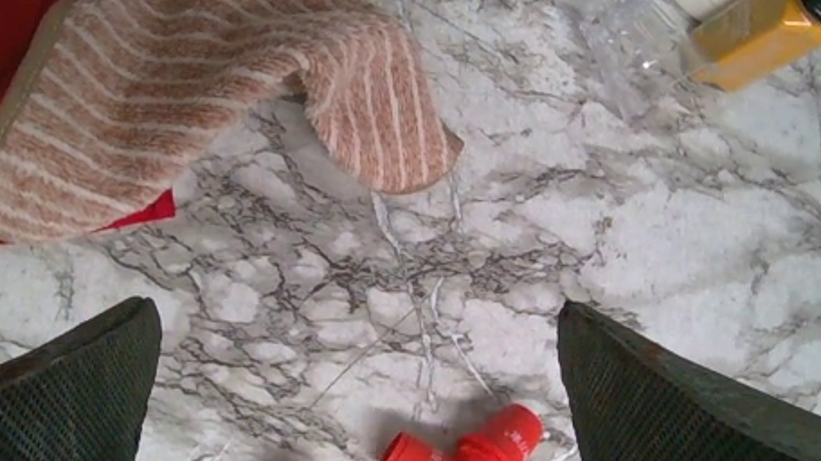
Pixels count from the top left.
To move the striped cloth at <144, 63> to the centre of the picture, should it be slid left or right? right
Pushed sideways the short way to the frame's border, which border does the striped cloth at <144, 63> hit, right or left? left
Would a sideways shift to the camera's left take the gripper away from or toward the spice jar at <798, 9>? away from
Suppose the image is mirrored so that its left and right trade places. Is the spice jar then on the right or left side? left
